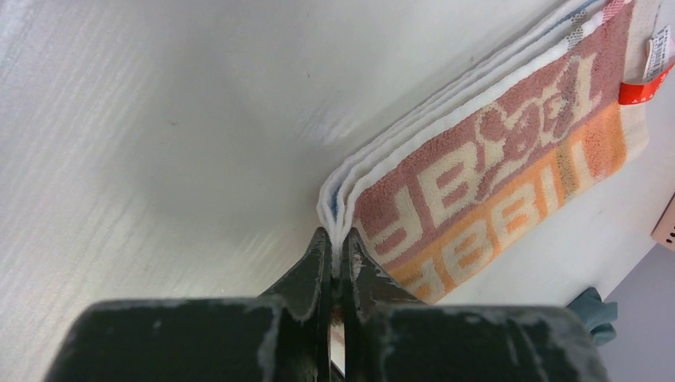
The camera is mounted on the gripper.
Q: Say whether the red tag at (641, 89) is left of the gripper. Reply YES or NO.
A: NO
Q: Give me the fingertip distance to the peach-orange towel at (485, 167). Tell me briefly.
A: About 89mm straight-line.
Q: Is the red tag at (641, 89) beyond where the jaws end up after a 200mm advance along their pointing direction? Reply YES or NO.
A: NO
